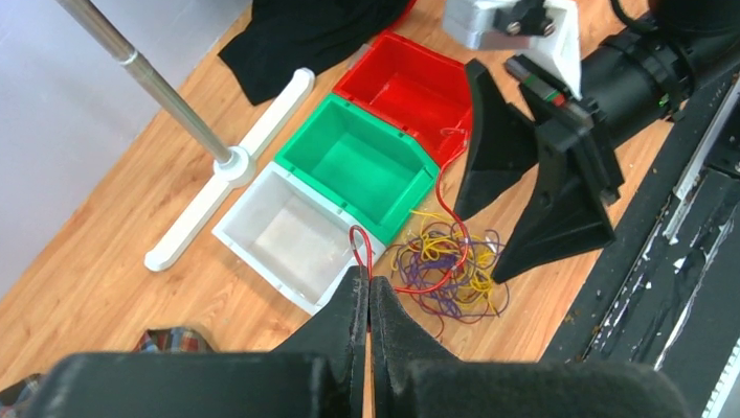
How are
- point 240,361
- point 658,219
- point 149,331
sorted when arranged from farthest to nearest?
point 149,331 > point 658,219 > point 240,361

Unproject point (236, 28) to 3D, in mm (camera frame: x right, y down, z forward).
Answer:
(-237, -319, 806)

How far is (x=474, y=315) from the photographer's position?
21.04 inches

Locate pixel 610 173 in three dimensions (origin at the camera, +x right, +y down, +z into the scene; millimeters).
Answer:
(141, -21, 263)

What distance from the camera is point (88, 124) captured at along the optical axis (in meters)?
0.69

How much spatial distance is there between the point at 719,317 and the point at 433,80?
44.4cm

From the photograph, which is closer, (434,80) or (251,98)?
(434,80)

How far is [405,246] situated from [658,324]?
29.9cm

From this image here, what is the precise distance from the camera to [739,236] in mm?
501

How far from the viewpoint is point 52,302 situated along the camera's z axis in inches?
26.50

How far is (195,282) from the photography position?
0.63 metres

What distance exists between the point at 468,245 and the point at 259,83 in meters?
0.42

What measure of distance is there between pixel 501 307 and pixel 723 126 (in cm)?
35.5

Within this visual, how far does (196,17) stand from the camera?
2.455ft

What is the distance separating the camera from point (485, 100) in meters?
0.29

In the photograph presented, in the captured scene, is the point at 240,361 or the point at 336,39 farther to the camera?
the point at 336,39

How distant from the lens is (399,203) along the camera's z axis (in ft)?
1.84
